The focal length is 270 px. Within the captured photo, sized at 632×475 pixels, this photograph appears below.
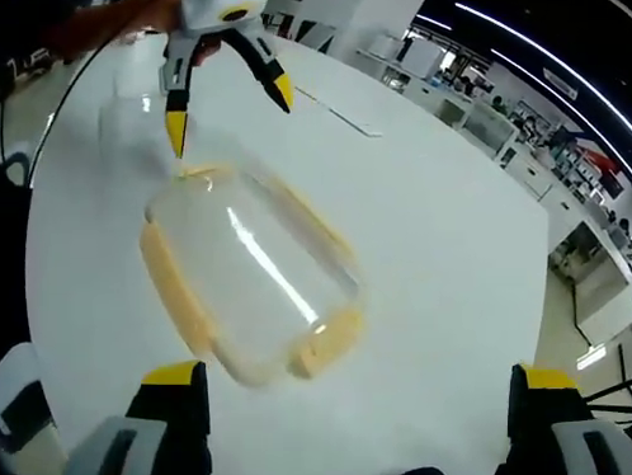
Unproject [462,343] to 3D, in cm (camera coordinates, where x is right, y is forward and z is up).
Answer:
(14.4, 22.4, -10.6)

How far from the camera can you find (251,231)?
9.82 inches

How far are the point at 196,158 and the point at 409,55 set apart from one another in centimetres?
265.2

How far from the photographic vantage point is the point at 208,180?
0.28 meters

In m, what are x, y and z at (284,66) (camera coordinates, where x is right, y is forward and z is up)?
(-0.123, 0.757, 0.562)

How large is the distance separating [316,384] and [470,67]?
6.57 metres

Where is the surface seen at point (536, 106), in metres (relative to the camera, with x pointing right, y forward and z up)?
(4.451, 3.718, 2.933)

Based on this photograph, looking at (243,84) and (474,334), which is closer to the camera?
(474,334)

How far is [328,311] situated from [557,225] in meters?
2.31

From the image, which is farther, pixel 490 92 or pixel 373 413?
pixel 490 92

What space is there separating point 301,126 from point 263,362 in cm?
39.1

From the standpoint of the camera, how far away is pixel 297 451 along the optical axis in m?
0.13

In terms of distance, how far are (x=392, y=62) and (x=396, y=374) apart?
115.04 inches

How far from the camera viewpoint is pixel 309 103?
542 millimetres

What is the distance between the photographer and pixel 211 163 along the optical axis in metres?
0.30

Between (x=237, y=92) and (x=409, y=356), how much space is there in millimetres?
555

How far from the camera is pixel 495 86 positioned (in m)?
4.17

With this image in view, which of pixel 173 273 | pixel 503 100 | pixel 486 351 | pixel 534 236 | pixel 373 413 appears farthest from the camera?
pixel 503 100

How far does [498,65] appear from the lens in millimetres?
3900

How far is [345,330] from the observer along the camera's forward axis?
202 mm

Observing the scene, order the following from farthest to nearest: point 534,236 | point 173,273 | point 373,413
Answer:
point 534,236
point 173,273
point 373,413

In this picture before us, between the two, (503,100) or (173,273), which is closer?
(173,273)

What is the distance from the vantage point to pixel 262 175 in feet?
1.02
